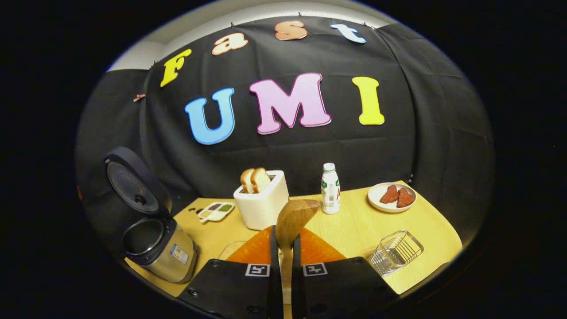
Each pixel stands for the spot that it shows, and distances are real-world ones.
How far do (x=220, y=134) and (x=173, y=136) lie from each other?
0.335 m

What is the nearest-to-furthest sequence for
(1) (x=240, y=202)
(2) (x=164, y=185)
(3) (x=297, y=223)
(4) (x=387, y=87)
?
(3) (x=297, y=223), (1) (x=240, y=202), (4) (x=387, y=87), (2) (x=164, y=185)

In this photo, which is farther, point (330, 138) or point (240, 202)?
point (330, 138)

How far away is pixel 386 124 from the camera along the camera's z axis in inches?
24.96

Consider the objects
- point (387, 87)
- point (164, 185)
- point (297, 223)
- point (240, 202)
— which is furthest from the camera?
point (164, 185)

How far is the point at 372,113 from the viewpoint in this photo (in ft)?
2.062

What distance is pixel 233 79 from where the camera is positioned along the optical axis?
61.3cm

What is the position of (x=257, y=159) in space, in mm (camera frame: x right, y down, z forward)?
(-141, -20, 731)

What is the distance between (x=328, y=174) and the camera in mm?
449

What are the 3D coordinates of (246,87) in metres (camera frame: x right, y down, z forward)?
(-0.197, -0.445, 0.629)

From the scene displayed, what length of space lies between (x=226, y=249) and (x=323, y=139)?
2.226 ft

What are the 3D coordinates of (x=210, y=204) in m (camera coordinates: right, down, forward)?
(-0.407, 0.258, 0.676)

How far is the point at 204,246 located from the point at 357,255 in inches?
18.64

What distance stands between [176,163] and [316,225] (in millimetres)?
833

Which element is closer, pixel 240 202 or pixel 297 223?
pixel 297 223

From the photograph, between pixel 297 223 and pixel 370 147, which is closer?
pixel 297 223

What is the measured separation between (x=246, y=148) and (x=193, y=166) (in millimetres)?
355

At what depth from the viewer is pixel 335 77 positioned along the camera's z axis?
0.593 m

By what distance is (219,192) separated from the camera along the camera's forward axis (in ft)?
2.554

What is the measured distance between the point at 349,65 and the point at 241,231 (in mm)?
1055

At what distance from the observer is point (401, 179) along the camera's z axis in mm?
712

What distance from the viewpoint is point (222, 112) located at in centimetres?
66.1

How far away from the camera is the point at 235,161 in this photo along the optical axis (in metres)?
0.736
